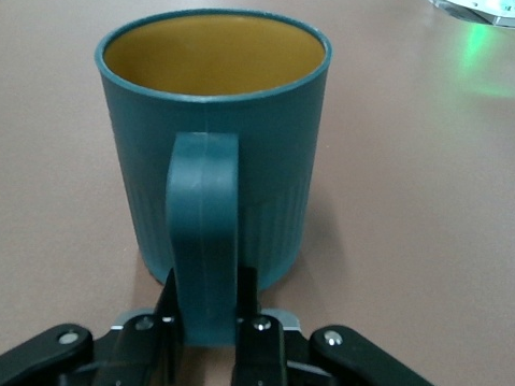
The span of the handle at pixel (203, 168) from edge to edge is 1.8 cm.
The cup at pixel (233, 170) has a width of 6.9 cm.
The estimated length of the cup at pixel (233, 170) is 11.5 cm.
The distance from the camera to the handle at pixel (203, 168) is 11.2 cm.
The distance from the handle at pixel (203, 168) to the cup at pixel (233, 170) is 0.8 cm.
